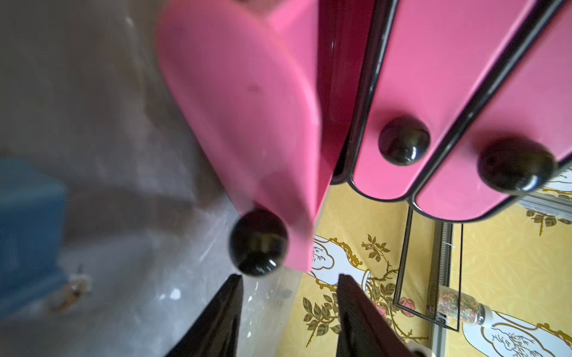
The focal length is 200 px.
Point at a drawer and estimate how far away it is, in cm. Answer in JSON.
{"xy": [450, 37], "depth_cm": 9.5}
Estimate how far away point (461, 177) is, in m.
0.15
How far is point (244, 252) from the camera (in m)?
0.09
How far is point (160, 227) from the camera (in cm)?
8.4
